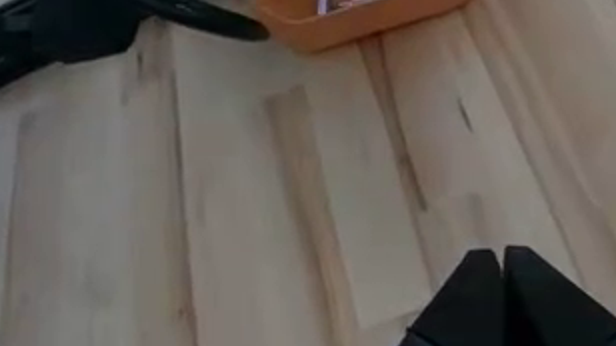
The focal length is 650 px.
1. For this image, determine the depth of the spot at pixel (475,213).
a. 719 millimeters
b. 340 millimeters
b
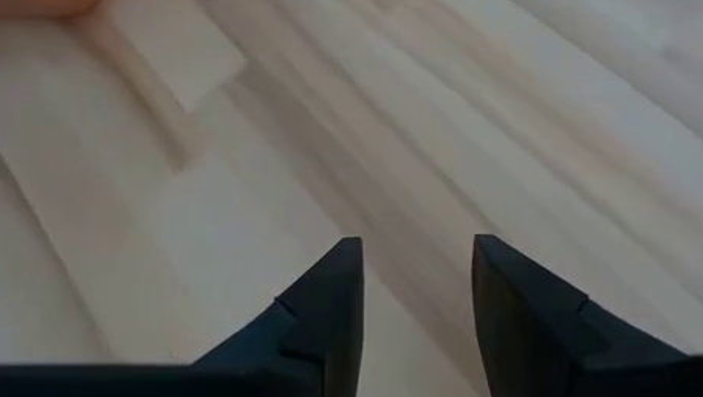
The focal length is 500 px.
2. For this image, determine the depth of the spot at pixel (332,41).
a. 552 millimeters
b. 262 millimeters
b
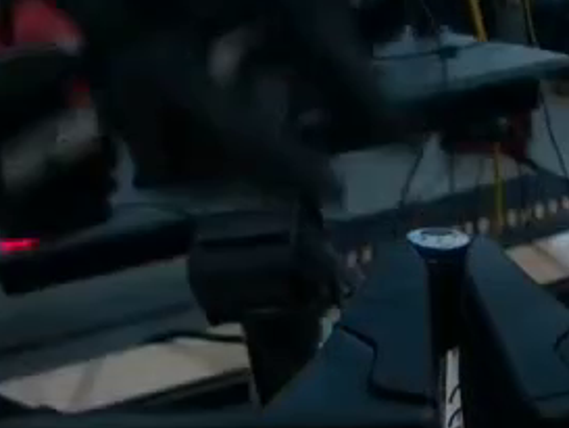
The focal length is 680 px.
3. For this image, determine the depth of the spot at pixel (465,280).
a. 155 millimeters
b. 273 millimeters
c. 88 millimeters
c
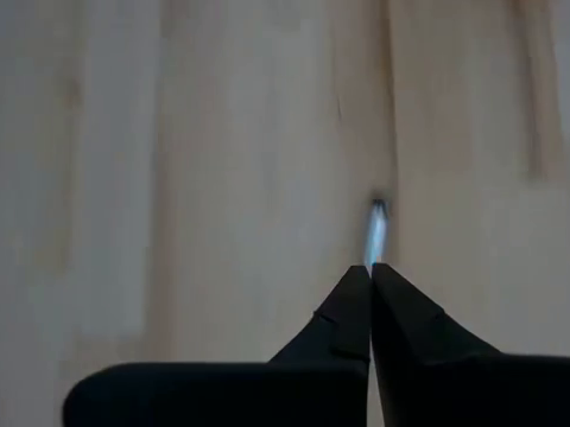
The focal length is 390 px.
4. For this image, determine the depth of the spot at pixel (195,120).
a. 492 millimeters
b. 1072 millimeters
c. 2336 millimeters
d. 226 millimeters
d
